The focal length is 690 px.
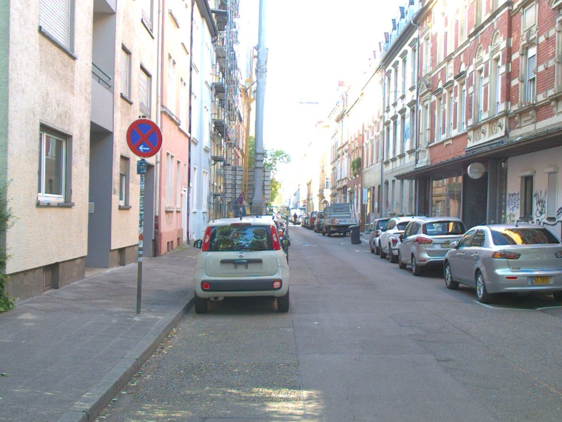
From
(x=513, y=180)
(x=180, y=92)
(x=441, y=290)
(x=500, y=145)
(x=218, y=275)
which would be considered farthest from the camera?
(x=180, y=92)

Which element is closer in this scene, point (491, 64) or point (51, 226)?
point (51, 226)

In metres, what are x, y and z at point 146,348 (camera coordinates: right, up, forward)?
(-1.56, -1.52, 7.97)

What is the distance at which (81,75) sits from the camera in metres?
13.9

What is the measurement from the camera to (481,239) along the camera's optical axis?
14523 mm

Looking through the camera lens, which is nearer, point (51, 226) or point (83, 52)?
point (51, 226)

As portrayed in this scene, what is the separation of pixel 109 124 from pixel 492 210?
1410cm

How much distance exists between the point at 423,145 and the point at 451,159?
600 centimetres

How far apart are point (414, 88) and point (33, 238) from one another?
31718mm

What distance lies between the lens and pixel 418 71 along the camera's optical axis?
127 feet

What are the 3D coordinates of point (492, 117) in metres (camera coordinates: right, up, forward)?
(7.64, 3.22, 24.96)

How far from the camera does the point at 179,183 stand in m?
29.5

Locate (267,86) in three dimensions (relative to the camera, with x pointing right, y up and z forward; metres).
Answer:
(-0.85, 7.67, 44.59)

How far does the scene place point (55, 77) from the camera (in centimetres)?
1225

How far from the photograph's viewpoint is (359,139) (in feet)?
215

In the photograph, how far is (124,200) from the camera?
18.9m

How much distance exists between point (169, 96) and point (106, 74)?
856cm

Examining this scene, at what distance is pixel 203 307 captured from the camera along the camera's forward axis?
450 inches

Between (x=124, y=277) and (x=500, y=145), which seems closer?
(x=124, y=277)

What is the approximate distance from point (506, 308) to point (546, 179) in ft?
29.2

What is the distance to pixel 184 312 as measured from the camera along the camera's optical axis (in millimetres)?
11121

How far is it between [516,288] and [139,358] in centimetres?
799

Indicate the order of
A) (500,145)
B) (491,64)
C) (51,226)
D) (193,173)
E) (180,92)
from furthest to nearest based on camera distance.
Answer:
1. (193,173)
2. (180,92)
3. (491,64)
4. (500,145)
5. (51,226)
